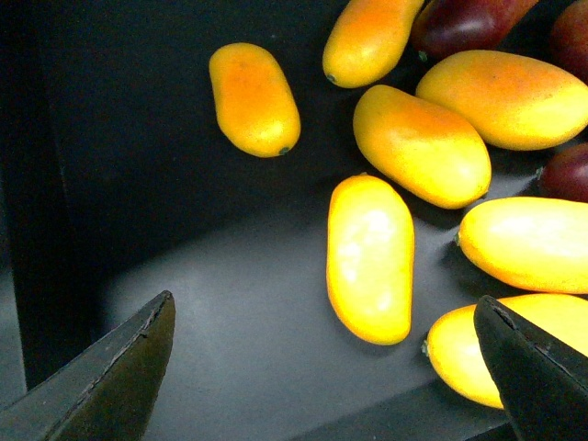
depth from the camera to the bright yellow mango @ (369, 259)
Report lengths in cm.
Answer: ~23.7 cm
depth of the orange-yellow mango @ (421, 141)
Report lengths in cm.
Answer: ~25.6 cm
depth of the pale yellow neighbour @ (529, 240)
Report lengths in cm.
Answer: ~22.1 cm
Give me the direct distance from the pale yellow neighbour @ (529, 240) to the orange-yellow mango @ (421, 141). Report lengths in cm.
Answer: ~9.4 cm
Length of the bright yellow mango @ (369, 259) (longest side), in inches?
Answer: ~4.5 in
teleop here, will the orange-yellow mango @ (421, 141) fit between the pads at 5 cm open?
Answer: no
